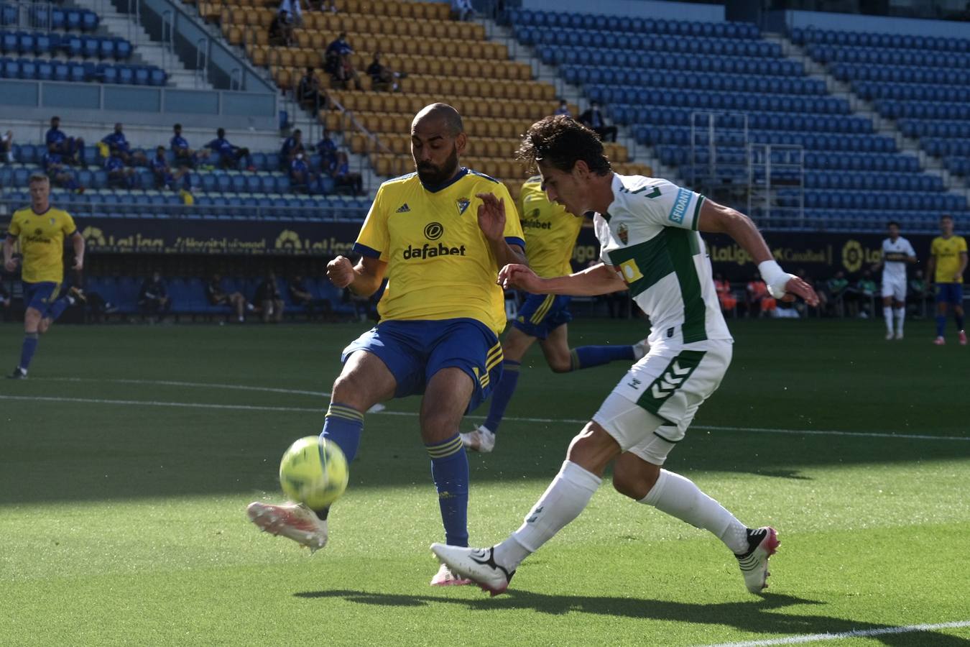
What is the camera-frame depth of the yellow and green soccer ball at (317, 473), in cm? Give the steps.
Edge pixels: (314, 435), (314, 510)
True span across the line of sight: about 29.0 cm
Apparent span = 510 - 435 = 75 px
Focal length: about 2880 px
Distance = focal length * true span / apparent span = 2880 * 29.0 / 75 = 1113.6 cm
